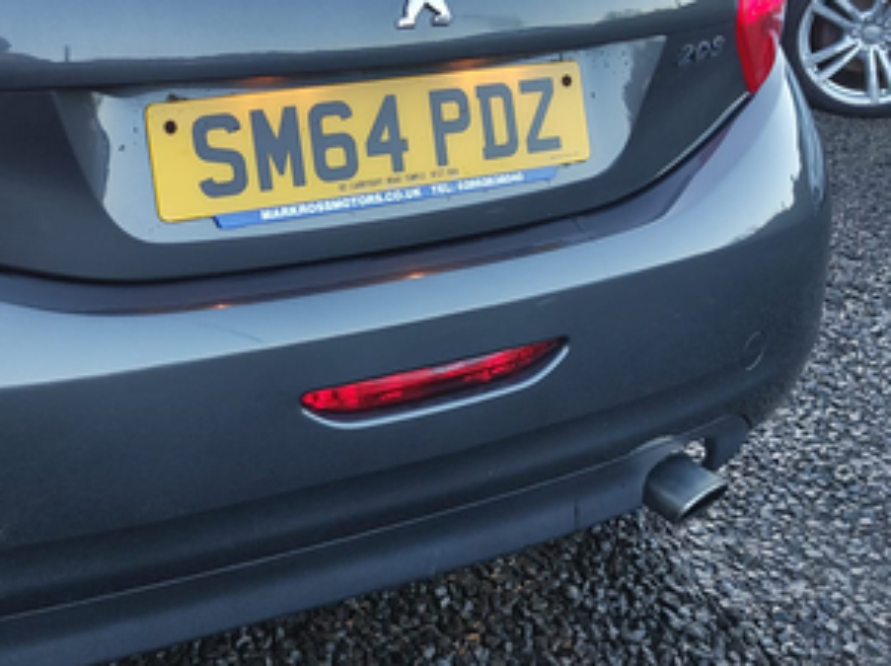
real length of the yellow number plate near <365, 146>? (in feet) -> 1.6 feet
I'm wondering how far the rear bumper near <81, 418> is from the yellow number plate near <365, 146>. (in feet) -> 1.5 feet
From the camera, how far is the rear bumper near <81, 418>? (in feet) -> 5.7 feet
